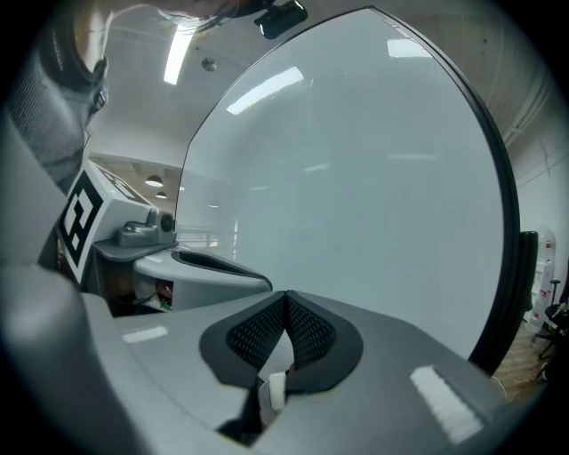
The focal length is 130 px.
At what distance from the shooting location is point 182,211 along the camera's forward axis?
0.600 meters

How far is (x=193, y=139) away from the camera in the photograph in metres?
0.705

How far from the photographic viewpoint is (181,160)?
2.148 meters

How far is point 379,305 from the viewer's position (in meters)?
0.110

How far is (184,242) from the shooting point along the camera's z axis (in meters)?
0.556
